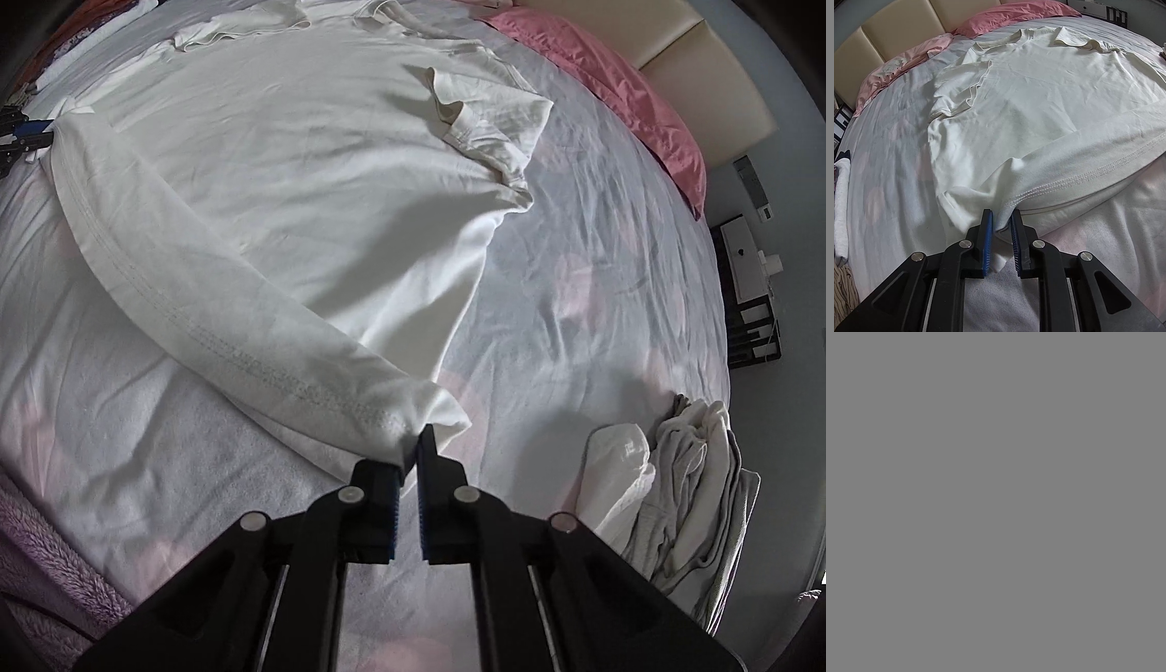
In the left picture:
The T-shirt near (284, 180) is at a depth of 17.7 centimetres.
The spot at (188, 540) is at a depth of 11.8 centimetres.
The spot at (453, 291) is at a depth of 18.5 centimetres.
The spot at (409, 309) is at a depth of 17.6 centimetres.
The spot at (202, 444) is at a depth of 13.3 centimetres.
